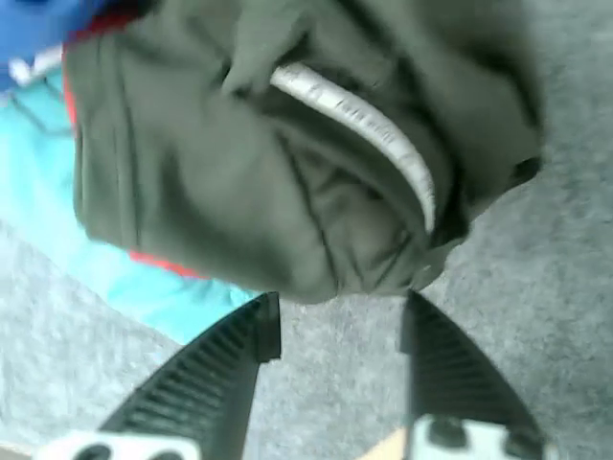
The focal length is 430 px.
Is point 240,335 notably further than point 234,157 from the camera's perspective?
No

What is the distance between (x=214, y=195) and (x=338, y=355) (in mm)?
129

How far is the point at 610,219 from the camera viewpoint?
0.218m

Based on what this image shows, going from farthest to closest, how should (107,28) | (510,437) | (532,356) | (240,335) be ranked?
(532,356) > (107,28) > (240,335) > (510,437)

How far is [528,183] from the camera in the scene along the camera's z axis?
0.219 m

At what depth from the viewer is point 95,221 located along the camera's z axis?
0.148 metres

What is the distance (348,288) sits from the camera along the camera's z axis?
0.643 ft

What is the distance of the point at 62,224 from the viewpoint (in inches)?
8.36

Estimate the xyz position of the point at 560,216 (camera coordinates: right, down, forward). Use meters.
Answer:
(0.130, -0.008, 0.220)

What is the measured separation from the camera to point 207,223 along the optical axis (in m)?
0.167

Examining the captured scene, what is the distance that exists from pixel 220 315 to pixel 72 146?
108mm

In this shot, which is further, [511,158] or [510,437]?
[511,158]

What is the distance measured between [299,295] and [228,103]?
8.3 centimetres

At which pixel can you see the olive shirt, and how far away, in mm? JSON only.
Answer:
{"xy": [250, 172], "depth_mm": 167}

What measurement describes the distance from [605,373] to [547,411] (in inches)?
1.45

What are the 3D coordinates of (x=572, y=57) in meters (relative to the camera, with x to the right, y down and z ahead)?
(0.129, -0.084, 0.208)

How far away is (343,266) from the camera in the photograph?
7.48 inches

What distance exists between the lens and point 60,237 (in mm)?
215

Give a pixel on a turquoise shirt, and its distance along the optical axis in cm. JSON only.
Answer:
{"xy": [57, 212], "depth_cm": 21.1}
